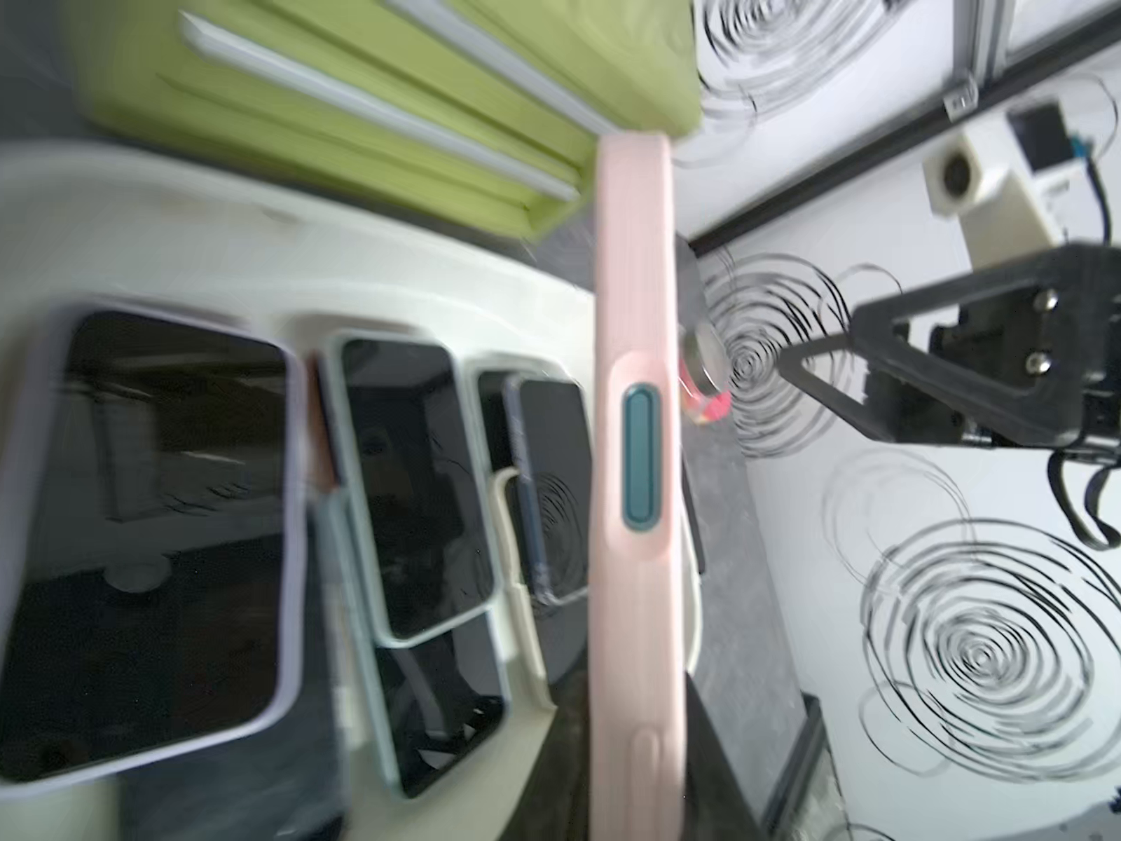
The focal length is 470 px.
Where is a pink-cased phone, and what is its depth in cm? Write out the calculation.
Position in the image: (639, 731)
Edges: (593, 487), (680, 487)
Span in the image = 680 - 593 = 87 px
Physical span ≈ 1.2 cm
Distance = focal length × physical span / span in the image = 470 × 1.2 / 87 = 6.5 cm
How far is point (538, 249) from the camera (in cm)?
43.8
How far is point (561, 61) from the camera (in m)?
0.244
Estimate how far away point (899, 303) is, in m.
0.191
